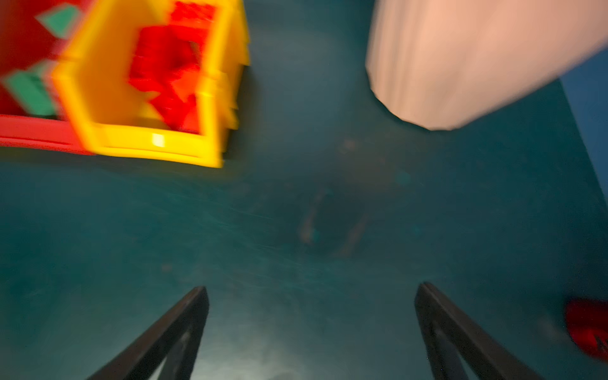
the spot at <496, 16> or the spot at <76, 263> farther away	The spot at <76, 263>.
straight-line distance the spot at <181, 41> to the spot at <496, 16>	29.1 cm.
the spot at <523, 360> depth (from camera)	20.0 cm.
the spot at <181, 41> depth	24.8 cm.
true distance the spot at <76, 263> to the spot at <373, 85>	36.3 cm.
measured distance the spot at <523, 360> to the spot at <233, 129>	36.6 cm.
measured depth of the spot at <93, 145>	19.9 cm.
